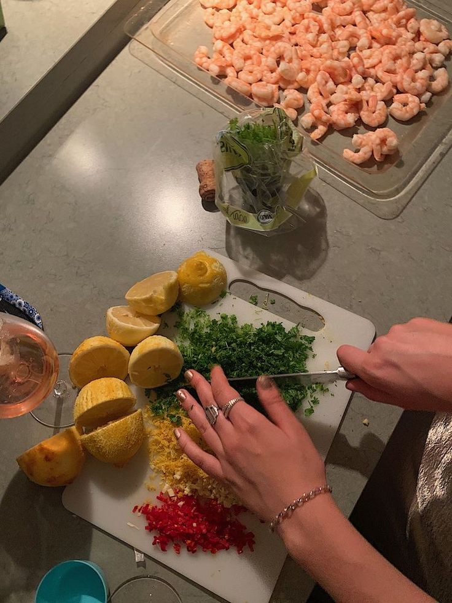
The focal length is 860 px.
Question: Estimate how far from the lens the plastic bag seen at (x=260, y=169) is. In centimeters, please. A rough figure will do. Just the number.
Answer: 99

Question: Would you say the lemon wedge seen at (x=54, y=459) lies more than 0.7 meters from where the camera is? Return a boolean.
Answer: true

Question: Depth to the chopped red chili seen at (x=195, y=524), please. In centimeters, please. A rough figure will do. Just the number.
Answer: 90

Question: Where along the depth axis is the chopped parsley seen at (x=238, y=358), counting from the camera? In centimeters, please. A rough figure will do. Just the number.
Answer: 95

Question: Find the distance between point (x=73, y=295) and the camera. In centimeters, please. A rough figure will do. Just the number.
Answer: 102

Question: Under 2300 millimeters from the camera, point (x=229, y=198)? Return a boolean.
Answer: true

